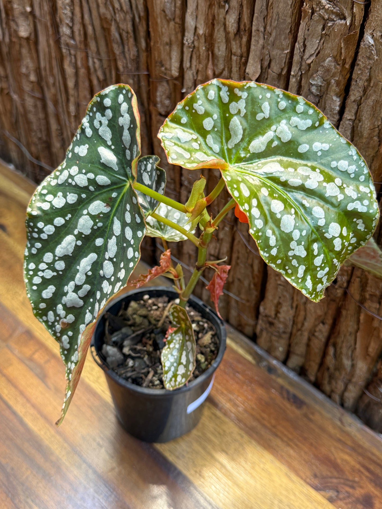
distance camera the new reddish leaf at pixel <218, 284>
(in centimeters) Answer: Around 51.1 centimeters
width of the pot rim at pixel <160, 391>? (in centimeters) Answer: Around 12.5 centimeters
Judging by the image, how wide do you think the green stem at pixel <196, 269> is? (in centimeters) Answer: Around 0.7 centimeters
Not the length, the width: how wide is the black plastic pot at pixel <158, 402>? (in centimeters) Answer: Around 10.3 centimeters
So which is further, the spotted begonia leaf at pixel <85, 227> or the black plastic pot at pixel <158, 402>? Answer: The black plastic pot
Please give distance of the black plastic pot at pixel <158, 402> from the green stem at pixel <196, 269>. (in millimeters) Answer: Around 140 millimeters
